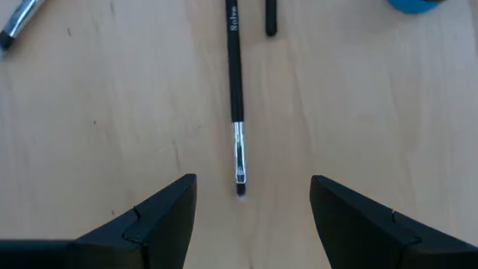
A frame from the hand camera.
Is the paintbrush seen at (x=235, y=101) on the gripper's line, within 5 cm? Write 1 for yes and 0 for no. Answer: 1
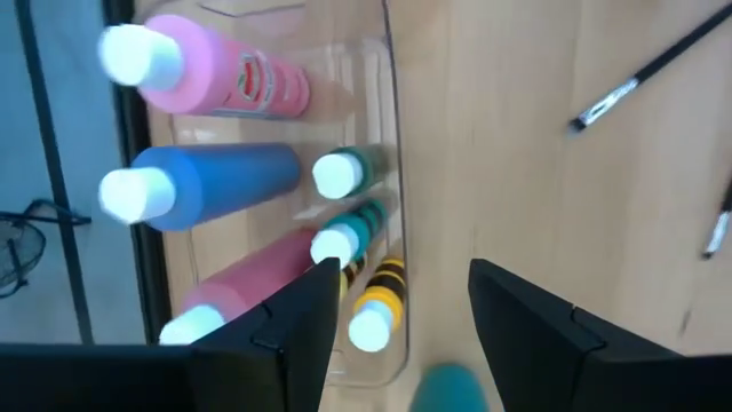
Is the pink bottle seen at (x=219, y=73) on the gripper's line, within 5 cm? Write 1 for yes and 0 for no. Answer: 0
